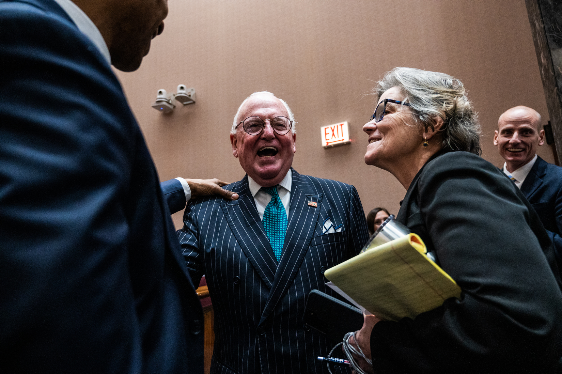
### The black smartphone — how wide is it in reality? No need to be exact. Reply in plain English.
Edge to edge, the black smartphone spans 3 inches.

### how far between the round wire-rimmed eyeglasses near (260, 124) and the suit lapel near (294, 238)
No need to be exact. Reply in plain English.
Measured in 3D, the distance from the round wire-rimmed eyeglasses near (260, 124) to the suit lapel near (294, 238) is 14 inches.

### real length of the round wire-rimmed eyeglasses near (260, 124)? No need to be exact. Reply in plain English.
End to end, the round wire-rimmed eyeglasses near (260, 124) span about 6 inches.

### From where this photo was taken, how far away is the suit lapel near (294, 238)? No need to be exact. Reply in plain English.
The distance between the camera and the suit lapel near (294, 238) comes out to 41 inches.

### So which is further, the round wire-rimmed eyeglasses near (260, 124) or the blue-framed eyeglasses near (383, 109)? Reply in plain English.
Measured from the camera, the farther of the round wire-rimmed eyeglasses near (260, 124) and the blue-framed eyeglasses near (383, 109) is the round wire-rimmed eyeglasses.

